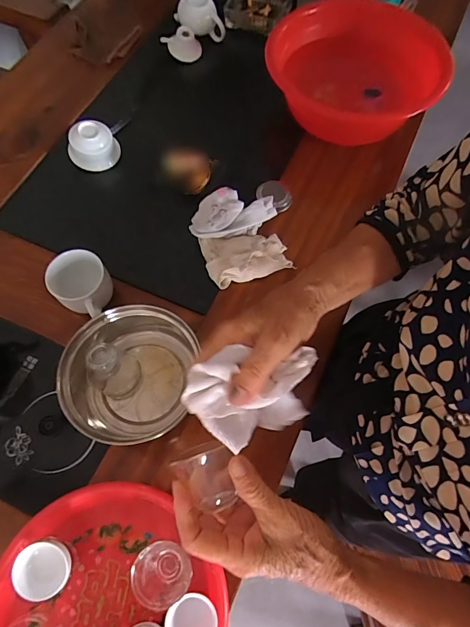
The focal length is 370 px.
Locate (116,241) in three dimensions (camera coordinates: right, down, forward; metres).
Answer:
(-0.187, -0.112, 0.612)

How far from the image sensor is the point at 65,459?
47.6cm

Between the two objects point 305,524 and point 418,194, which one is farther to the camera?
point 418,194

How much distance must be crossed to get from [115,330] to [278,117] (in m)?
0.483

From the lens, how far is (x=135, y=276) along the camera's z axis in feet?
1.915

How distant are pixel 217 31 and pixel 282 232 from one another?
503 millimetres

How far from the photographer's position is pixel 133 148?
71.1 cm

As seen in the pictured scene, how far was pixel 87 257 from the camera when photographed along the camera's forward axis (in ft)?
1.726

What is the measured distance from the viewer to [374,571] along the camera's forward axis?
26.3cm

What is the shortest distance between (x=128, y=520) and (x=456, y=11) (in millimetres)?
1155

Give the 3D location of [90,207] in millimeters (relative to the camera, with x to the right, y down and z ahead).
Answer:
(-237, -172, 644)

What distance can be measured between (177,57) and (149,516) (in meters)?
0.836

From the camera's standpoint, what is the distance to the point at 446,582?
0.270m

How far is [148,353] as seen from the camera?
497 mm

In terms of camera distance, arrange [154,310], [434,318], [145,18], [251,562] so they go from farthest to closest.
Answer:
[145,18] → [154,310] → [434,318] → [251,562]

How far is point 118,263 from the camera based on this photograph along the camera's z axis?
591mm

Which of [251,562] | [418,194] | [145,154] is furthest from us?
[145,154]

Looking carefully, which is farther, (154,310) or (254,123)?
(254,123)

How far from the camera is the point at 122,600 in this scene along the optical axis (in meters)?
0.405

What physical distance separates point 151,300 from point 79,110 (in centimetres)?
41.8

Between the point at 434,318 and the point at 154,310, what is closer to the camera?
the point at 434,318

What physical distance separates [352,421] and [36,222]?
558 millimetres

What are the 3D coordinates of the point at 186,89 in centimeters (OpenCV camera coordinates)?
(-9.7, -45.5, 80.9)
